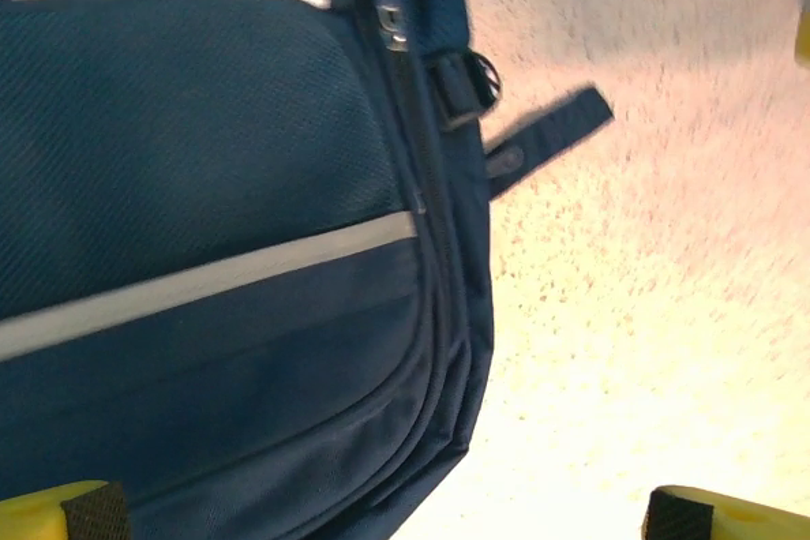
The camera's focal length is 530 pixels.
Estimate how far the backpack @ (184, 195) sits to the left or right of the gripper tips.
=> 6.5 centimeters to the left, roughly.
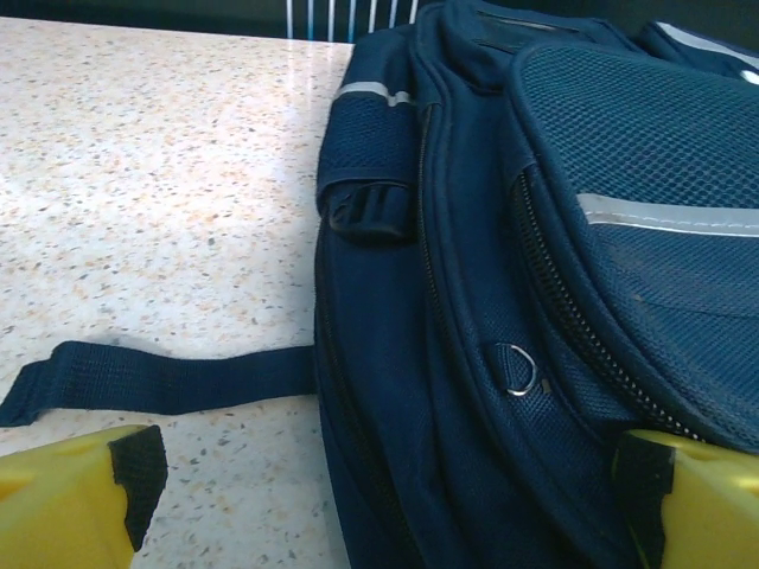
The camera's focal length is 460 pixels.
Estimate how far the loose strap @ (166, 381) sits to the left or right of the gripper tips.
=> 9.0 centimeters to the left, roughly.
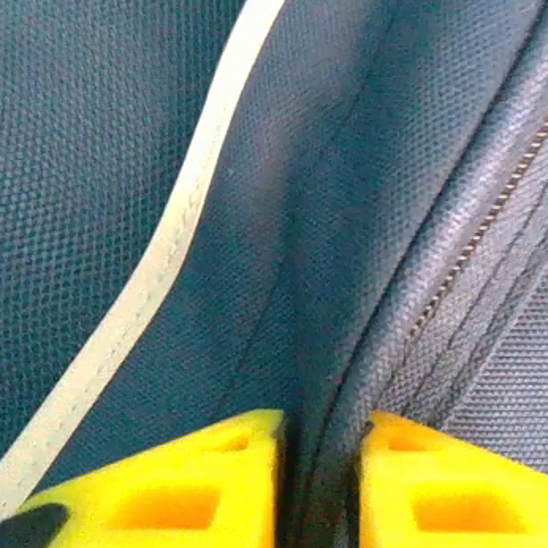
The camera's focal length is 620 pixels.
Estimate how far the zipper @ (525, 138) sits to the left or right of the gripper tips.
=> 2.7 centimeters to the right, roughly.
